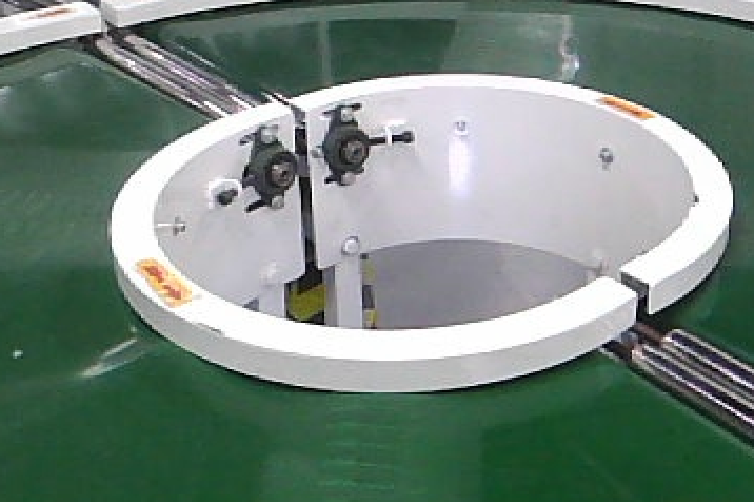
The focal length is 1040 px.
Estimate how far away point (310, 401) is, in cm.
82.0
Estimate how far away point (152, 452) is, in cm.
77.4
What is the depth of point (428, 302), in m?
2.367
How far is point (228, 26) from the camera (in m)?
1.757
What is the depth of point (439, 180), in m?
1.389
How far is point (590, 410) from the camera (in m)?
0.815
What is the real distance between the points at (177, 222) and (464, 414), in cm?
44.9
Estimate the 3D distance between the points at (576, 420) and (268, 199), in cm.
57.2
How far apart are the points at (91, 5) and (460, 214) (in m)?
0.707
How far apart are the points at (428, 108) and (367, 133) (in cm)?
8.6
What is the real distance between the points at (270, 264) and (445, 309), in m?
1.074
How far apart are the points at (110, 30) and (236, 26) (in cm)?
20.7
